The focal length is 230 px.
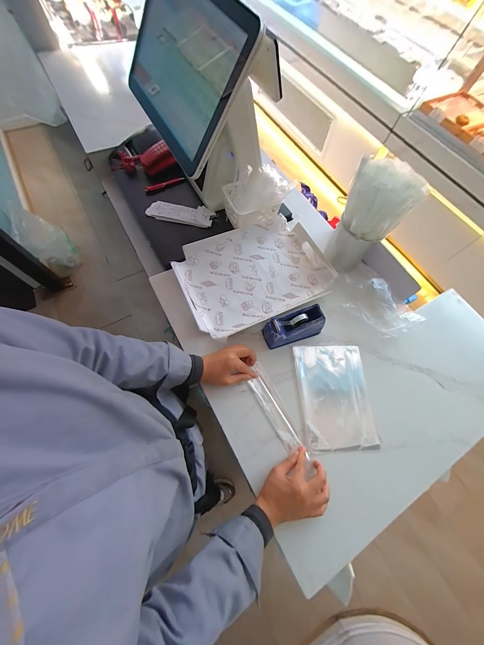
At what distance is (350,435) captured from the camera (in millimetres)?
494

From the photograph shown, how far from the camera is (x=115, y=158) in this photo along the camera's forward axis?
0.78 m

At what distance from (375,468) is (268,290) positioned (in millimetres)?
460

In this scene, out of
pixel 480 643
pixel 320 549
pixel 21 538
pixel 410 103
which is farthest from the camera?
pixel 410 103

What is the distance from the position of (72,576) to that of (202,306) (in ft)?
1.54

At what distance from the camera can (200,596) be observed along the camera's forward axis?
29.0 cm

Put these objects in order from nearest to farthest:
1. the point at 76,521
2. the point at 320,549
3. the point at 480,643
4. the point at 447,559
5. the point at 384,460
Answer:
the point at 76,521 < the point at 320,549 < the point at 384,460 < the point at 480,643 < the point at 447,559

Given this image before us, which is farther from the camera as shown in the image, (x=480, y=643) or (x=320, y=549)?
(x=480, y=643)

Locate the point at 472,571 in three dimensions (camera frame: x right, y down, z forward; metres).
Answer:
(1.096, 1.182, 1.091)

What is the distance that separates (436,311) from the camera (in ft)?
2.04

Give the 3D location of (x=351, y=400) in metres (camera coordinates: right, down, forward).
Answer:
(0.249, 0.177, 0.520)

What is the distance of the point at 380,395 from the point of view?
0.54 m

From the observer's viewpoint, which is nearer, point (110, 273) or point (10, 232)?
point (10, 232)

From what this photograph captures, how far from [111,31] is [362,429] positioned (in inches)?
77.41

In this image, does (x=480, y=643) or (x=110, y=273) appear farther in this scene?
(x=110, y=273)

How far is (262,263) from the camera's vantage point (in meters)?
0.65

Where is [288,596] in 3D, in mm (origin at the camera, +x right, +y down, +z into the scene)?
(212, 1242, 1042)

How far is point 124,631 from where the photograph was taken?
0.537ft

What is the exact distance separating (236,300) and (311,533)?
503 millimetres

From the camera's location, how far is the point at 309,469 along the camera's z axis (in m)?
0.46

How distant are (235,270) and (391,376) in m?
0.47

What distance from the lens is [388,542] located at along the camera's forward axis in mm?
1246

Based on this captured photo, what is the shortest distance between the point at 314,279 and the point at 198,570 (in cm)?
61.9
